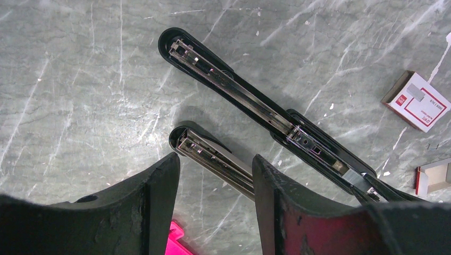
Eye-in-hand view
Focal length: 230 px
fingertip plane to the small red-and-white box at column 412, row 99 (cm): 9.5
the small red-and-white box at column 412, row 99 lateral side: right
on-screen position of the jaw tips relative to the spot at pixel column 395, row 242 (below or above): above
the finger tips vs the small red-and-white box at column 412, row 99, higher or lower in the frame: lower
